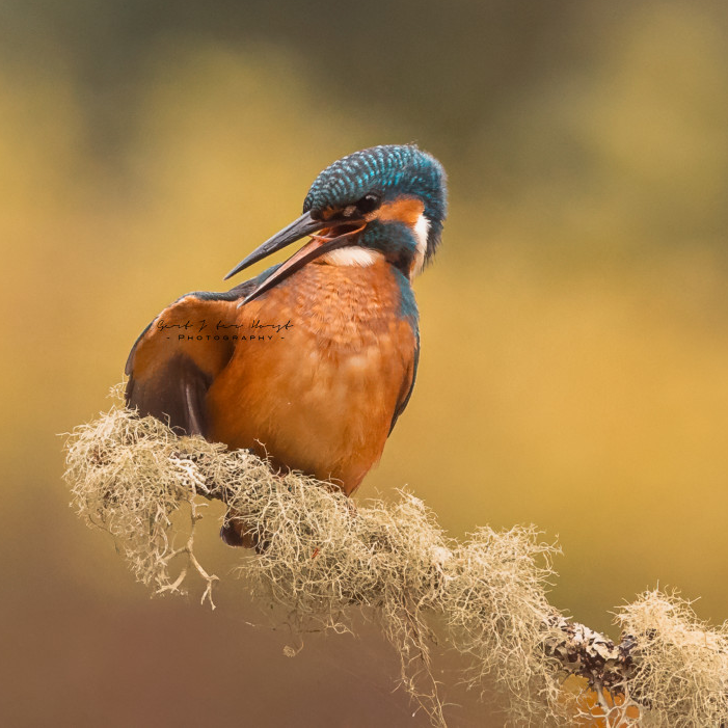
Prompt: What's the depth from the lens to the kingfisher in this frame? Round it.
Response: 14 inches.

